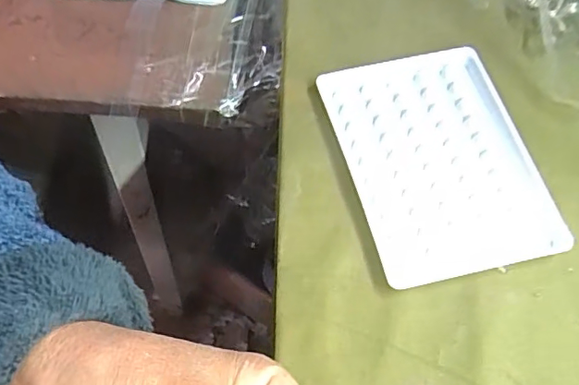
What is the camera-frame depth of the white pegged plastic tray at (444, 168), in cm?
29.0
